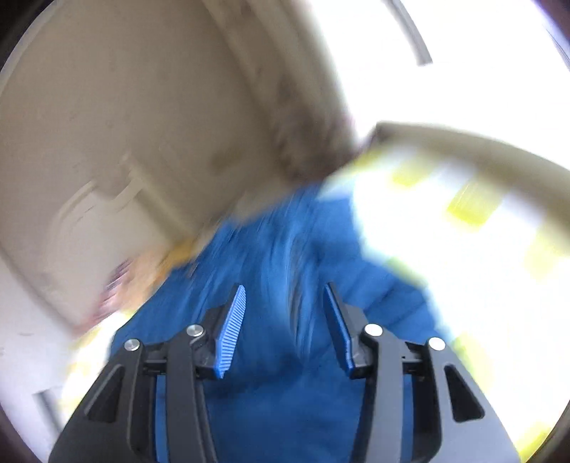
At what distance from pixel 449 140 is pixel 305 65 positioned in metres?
0.28

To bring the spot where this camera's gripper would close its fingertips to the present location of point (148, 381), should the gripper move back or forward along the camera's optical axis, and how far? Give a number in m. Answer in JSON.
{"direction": "back", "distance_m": 0.072}

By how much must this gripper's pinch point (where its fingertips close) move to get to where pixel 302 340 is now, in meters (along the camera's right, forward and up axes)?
(0.014, 0.037, -0.050)

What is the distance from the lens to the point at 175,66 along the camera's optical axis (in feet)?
2.27

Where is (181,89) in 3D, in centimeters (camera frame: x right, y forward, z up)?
(-46.5, 75.7, 65.4)

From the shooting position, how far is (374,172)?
13.16 inches

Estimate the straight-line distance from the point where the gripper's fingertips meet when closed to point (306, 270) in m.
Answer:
0.10

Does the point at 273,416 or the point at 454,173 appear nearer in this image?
the point at 273,416

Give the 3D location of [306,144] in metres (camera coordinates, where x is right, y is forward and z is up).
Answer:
(0.073, 0.703, 0.307)

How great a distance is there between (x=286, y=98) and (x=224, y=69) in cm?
42.3

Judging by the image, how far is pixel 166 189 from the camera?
0.94m

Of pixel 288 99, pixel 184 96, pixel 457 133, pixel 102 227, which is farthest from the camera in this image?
pixel 102 227

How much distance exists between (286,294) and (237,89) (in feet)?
3.15

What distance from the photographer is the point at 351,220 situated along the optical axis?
25.0 cm

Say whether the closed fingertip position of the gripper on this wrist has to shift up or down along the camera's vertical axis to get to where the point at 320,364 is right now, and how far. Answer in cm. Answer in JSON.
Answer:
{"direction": "down", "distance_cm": 5.9}

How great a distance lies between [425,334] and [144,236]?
3.962 feet

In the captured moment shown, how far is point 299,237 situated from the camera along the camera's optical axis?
266 mm

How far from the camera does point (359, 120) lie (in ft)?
1.13

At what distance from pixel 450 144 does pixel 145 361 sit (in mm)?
396

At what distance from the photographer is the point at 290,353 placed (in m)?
0.16

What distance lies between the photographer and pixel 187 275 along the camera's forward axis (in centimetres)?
36.5

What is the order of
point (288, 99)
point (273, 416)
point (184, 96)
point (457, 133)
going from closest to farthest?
point (273, 416) < point (457, 133) < point (288, 99) < point (184, 96)

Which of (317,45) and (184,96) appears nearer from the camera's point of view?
(317,45)

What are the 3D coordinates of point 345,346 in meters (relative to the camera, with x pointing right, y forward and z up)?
(0.022, 0.072, -0.041)

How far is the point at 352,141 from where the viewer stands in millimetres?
371

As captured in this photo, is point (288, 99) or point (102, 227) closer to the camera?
point (288, 99)

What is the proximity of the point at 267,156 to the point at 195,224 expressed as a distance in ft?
1.61
